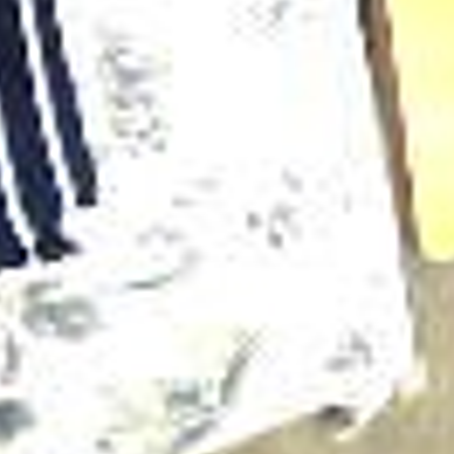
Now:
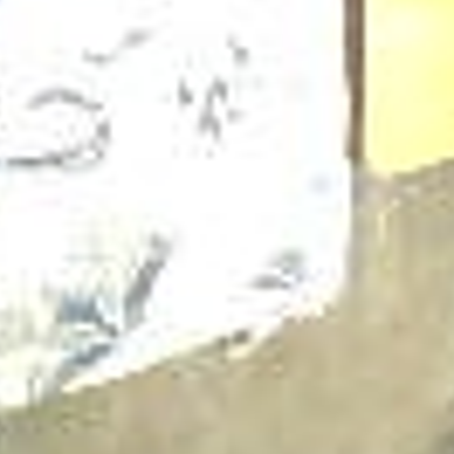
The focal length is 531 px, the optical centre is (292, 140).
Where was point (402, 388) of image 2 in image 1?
out of view
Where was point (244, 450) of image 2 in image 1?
out of view
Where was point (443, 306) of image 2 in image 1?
out of view
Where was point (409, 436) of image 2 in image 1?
out of view
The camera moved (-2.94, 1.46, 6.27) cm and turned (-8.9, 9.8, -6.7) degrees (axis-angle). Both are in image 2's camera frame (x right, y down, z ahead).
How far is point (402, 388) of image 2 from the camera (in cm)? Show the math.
Match in image 1: out of view, so can't triangulate
Depth by eye ~ 160.7 cm
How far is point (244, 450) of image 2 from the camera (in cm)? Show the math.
Match in image 1: out of view, so can't triangulate
Depth by eye ~ 126.5 cm
